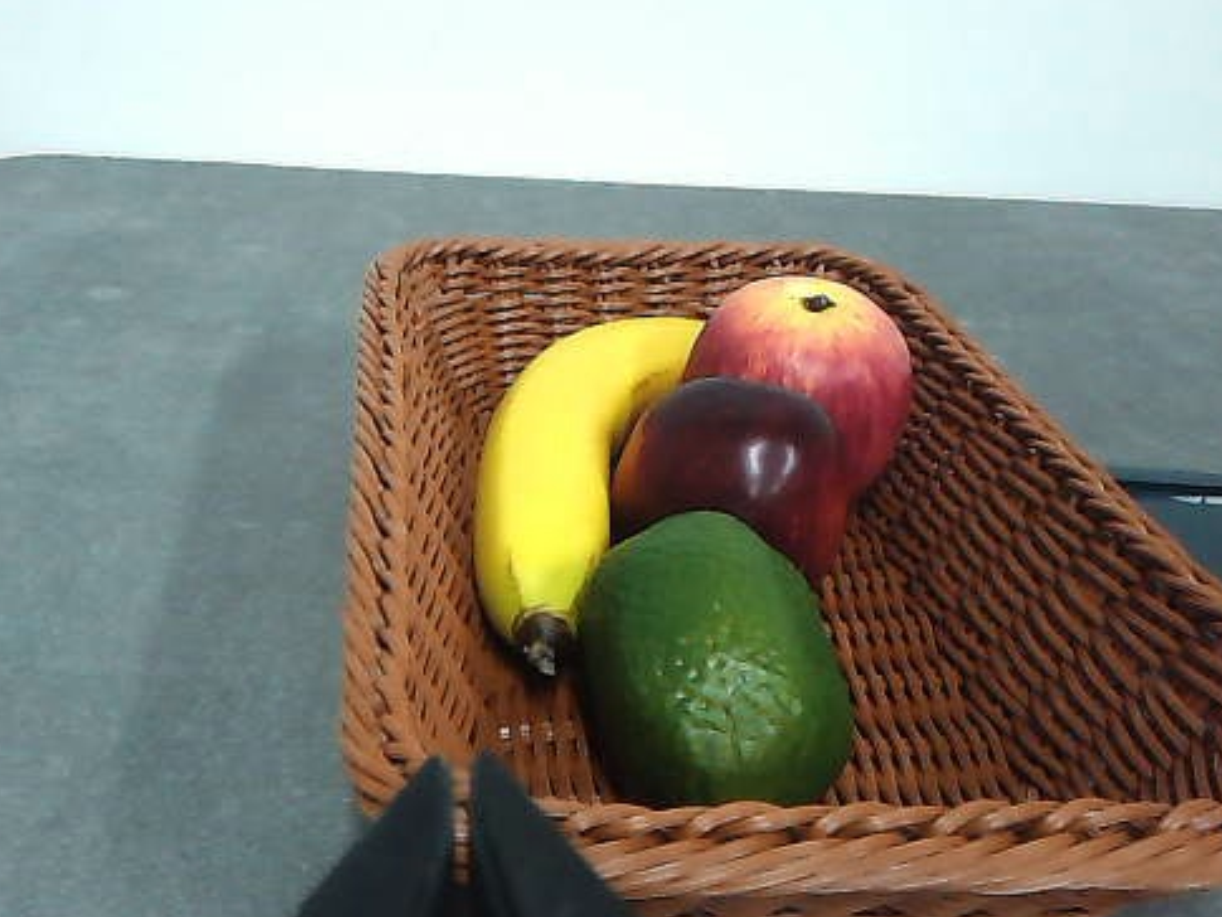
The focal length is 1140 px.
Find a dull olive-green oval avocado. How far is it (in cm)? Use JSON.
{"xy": [714, 689], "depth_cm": 23.8}
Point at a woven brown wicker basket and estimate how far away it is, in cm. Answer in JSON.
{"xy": [1044, 663], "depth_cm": 28.7}
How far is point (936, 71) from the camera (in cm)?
66.7
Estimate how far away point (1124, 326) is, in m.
0.550
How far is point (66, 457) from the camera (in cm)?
40.2
